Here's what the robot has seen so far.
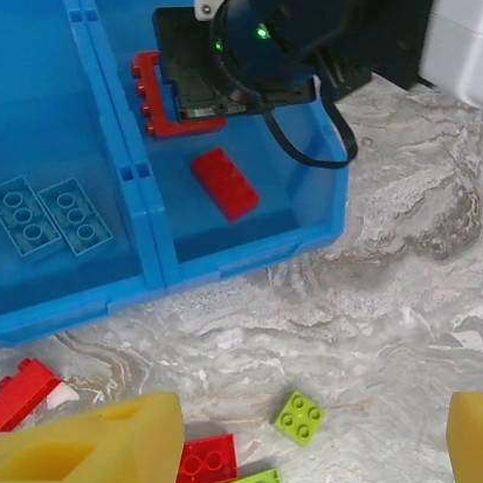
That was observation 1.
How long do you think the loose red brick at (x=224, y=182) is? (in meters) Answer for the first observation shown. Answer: It measures roughly 0.069 m.
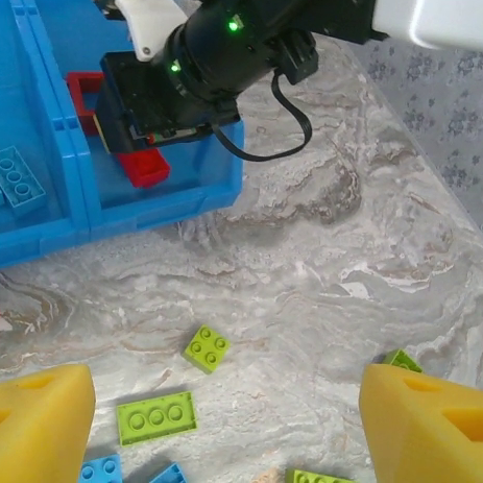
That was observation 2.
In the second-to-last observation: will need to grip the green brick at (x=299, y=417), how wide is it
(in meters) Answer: It measures about 0.034 m.
